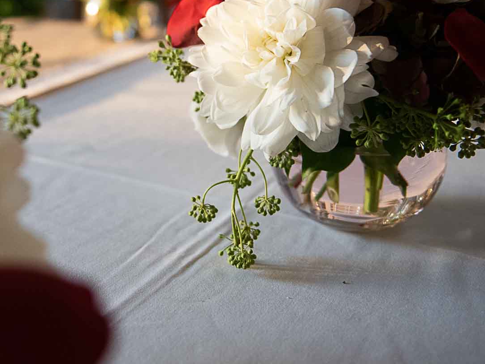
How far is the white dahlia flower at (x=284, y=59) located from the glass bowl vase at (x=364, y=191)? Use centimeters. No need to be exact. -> 12
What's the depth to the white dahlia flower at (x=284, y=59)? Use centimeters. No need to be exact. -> 42
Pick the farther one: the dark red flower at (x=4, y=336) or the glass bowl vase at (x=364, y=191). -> glass bowl vase
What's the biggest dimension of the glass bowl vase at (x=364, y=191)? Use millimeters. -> 96
